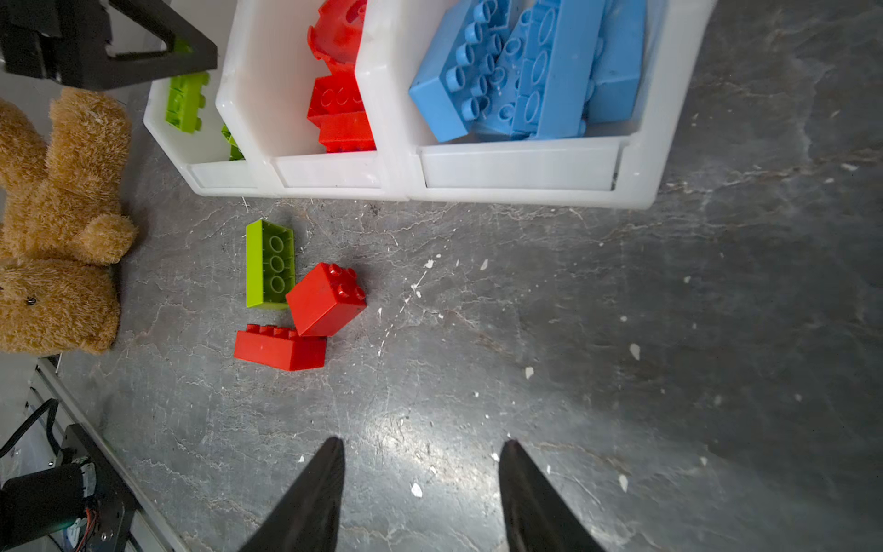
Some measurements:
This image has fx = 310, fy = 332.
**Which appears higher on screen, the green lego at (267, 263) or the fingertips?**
The green lego at (267, 263) is higher in the image.

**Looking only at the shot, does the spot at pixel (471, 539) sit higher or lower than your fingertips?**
The spot at pixel (471, 539) is lower in the shot.

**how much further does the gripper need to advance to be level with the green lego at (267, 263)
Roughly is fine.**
Approx. 6in.

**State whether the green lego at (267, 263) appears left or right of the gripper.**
It's left for the green lego at (267, 263).

